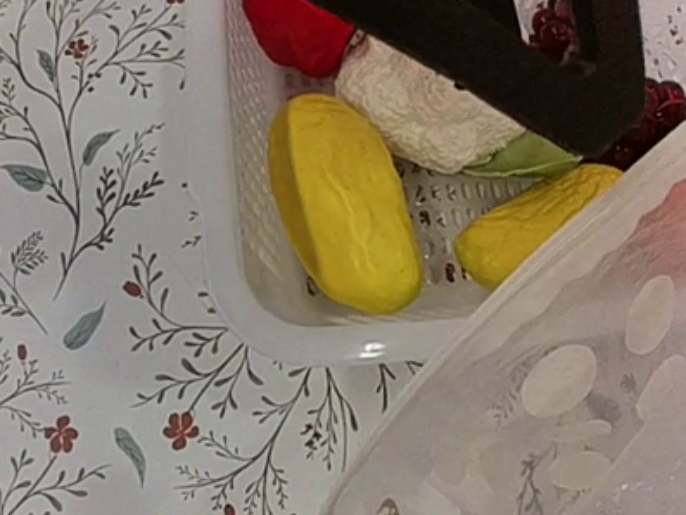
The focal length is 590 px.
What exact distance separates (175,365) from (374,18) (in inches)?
9.90

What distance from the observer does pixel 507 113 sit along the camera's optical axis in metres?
0.09

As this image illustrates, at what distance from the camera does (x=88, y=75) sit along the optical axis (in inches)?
13.00

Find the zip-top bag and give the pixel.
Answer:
[645, 401]

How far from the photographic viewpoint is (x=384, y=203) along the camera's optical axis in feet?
0.86

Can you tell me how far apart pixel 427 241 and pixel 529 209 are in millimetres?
61

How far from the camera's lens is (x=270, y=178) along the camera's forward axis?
288 millimetres

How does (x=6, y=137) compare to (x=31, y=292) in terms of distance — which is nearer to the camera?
(x=31, y=292)

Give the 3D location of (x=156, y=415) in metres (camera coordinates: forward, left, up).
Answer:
(0.279, 0.093, -0.080)

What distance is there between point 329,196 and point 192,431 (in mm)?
134

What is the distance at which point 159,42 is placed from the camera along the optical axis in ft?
1.13

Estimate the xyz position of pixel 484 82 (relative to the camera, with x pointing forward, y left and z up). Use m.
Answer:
(0.079, -0.020, 0.025)

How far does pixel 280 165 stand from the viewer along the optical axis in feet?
0.92

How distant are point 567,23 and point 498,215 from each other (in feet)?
0.43

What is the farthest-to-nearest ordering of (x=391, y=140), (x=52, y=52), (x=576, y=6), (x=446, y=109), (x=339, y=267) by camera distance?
(x=52, y=52) → (x=391, y=140) → (x=446, y=109) → (x=339, y=267) → (x=576, y=6)

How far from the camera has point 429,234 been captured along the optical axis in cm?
32.7

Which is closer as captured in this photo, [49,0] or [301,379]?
[301,379]

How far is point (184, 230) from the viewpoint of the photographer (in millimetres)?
310
